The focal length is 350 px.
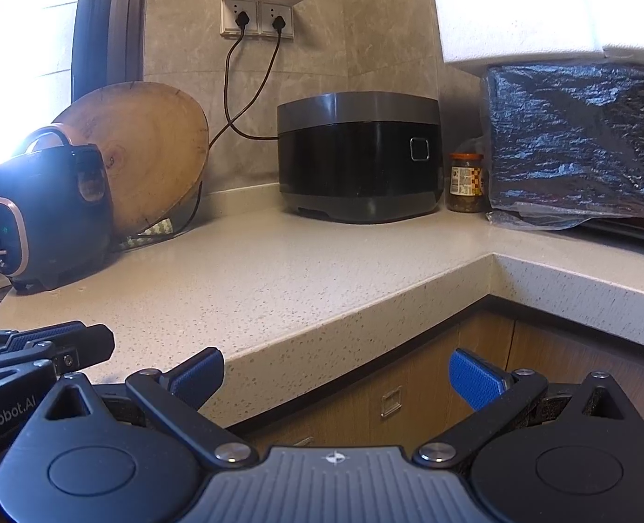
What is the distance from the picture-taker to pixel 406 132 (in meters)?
0.534

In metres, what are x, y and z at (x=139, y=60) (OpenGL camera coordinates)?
(-0.418, 0.456, -0.608)

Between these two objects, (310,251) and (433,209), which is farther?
(433,209)

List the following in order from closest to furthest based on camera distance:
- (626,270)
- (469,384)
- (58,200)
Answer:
(469,384) < (626,270) < (58,200)

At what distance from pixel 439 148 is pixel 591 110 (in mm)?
301

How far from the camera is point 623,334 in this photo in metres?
0.250

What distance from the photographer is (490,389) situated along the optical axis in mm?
92

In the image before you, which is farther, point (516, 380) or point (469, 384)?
point (469, 384)

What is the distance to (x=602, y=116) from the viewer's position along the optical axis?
31.2cm

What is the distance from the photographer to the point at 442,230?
511mm

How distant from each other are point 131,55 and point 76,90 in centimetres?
15.8

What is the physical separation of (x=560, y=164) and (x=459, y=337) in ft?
0.962

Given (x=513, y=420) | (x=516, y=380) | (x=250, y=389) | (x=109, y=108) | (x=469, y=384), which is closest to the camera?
(x=513, y=420)

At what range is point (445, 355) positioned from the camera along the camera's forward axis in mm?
379

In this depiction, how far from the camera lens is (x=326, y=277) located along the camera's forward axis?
0.348 metres

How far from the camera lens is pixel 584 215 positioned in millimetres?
383

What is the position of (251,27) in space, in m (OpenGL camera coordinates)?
(-0.180, 0.576, -0.699)

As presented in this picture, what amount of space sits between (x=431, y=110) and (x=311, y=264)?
0.384 metres

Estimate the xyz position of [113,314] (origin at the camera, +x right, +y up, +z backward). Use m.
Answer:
(-0.201, -0.049, -0.287)

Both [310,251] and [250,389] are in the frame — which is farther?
[310,251]

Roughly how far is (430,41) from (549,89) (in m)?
0.401

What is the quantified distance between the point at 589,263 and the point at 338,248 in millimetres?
321

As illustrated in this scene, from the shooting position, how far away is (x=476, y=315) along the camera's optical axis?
1.298 feet
